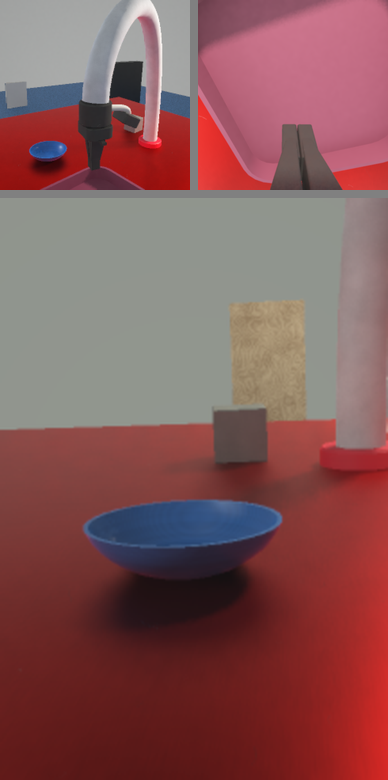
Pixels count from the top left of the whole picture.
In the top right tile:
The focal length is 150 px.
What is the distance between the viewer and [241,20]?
0.195m

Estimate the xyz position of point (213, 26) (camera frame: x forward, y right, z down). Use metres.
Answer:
(0.195, -0.106, -0.092)

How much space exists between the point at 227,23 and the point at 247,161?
228 mm

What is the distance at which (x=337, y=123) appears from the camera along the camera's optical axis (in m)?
0.274

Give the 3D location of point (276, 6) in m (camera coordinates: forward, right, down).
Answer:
(0.191, -0.022, -0.112)

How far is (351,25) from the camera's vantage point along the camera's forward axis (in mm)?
206

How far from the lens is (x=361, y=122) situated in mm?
275

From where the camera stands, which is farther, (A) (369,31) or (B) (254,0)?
(A) (369,31)

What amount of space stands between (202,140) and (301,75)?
0.225 metres

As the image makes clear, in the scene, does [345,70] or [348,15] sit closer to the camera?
[348,15]

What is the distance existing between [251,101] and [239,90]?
0.086 ft

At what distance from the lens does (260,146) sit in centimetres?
28.9

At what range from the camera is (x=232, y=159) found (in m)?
0.305

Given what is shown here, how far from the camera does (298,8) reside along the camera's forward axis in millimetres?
194

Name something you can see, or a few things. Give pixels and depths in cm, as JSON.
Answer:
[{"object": "tray", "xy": [298, 74], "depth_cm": 23.1}]

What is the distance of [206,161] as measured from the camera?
0.996 ft

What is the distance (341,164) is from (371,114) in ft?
0.333
